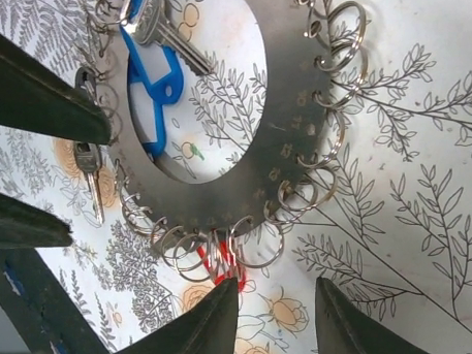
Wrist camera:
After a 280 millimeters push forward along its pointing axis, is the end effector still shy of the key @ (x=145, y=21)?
No
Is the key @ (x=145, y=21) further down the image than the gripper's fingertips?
No
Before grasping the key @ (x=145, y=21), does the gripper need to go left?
Yes
